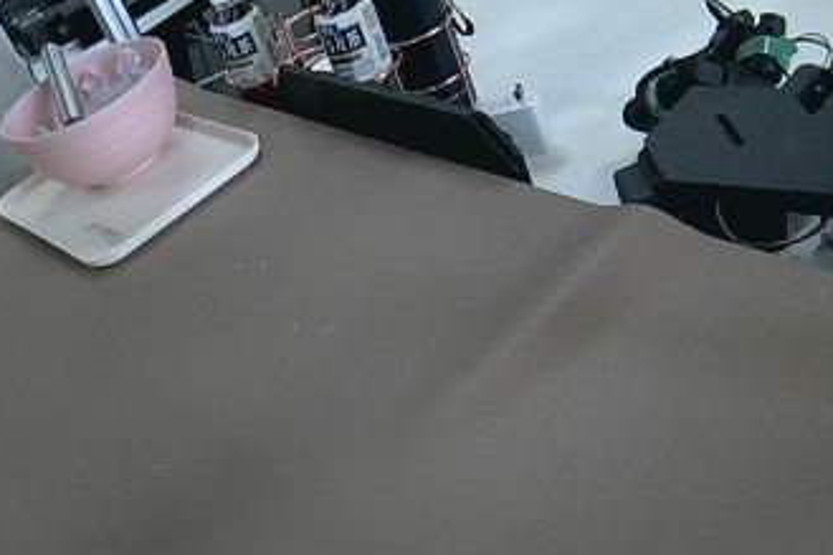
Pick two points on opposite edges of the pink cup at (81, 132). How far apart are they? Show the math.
True span ≈ 16.9 cm
Edges: (34, 164), (170, 76)
Apparent span = √((170 − 34)² + (164 − 76)²) = 162 px
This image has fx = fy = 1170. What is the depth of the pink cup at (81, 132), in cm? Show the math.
Depth = focal length × true span / apparent span = 1170 × 16.9 / 162 = 122.1 cm
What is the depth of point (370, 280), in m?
0.923
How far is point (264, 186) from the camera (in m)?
1.127
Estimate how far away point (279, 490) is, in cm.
76.9
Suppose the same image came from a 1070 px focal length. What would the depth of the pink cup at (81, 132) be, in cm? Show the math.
Depth = focal length × true span / apparent span = 1070 × 16.9 / 162 = 111.6 cm
